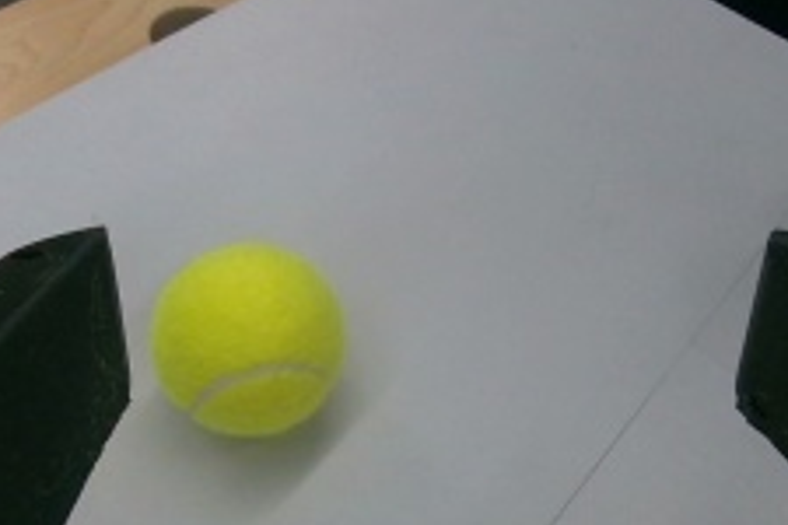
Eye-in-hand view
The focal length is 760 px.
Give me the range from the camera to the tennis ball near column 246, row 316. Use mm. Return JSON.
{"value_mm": 236}
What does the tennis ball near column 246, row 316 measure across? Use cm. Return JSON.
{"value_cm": 6.3}
